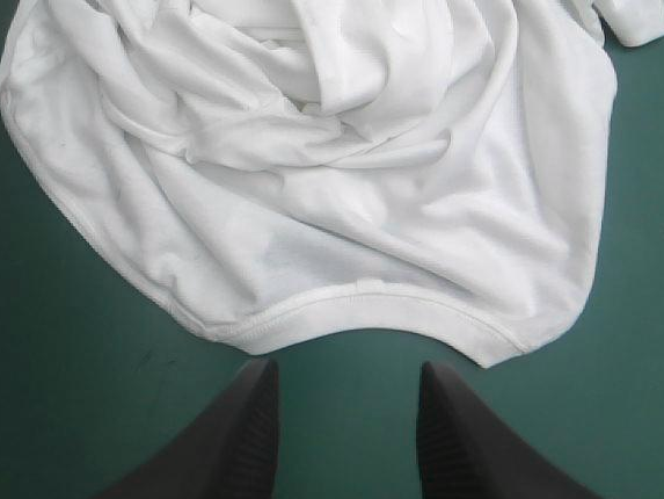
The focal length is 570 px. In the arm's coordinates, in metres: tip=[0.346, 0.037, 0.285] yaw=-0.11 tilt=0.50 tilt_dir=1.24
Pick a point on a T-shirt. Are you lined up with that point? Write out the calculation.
T-shirt: pixel (299, 171)
Spot straight below the gripper: (300, 350)
Error right in the image: about -0.004 m
Error up in the image: about 0.101 m
Image right, in the arm's axes = (cos(yaw), sin(yaw)) = (cos(-0.11), sin(-0.11)) = (0.994, -0.110)
Image up, in the arm's axes = (-sin(yaw), cos(yaw)) = (0.110, 0.994)
Move = error right * image right + error up * image up = -0.004 * (0.994, -0.110) + 0.101 * (0.110, 0.994) = (0.007, 0.101) m
New position = tip + move = (0.346, 0.037) + (0.007, 0.101) = (0.353, 0.138) m
Distance to move = sqrt(0.007^2 + 0.101^2) = 0.101 m
Lined up (within 0.02 m)? 0.101 >= 0.02, so no
